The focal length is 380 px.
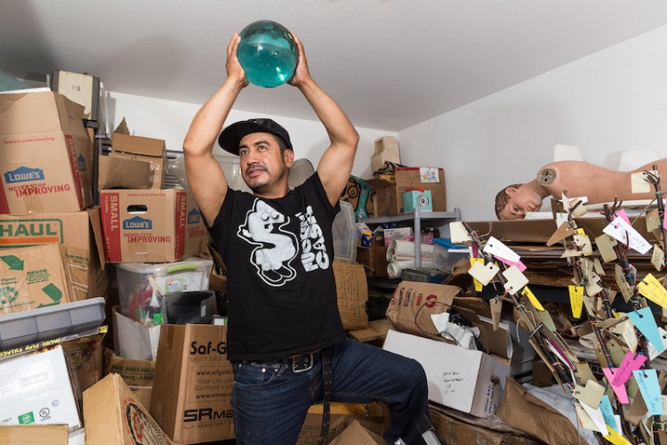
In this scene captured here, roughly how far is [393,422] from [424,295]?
29.2 inches

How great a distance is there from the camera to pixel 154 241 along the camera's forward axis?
2119mm

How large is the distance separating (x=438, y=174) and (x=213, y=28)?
6.79 feet

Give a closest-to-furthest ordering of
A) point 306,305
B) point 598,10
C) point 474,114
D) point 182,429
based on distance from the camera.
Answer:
point 306,305 < point 182,429 < point 598,10 < point 474,114

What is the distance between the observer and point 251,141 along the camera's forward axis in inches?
55.6

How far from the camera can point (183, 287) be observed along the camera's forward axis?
6.89 ft

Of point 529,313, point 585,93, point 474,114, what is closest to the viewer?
point 529,313

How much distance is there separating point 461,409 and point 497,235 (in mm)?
761

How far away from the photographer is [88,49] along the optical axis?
2178 millimetres

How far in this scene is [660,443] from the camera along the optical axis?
2.38 feet

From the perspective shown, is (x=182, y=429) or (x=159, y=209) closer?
(x=182, y=429)

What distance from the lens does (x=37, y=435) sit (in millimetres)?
900

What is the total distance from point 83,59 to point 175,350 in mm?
1856

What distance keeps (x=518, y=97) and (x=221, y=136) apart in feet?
7.31

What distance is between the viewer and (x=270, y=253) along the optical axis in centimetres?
124

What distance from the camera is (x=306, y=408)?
122 cm

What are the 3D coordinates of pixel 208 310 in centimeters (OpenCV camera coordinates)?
(-67, 47, 204)

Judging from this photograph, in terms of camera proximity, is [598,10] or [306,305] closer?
[306,305]

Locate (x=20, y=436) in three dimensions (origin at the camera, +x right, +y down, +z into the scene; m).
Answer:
(-0.72, 0.49, 0.88)

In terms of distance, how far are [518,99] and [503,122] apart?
0.18 meters

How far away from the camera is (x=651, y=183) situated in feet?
2.32

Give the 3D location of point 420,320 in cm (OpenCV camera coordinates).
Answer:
(43, 49, 191)

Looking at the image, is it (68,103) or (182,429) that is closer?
(182,429)
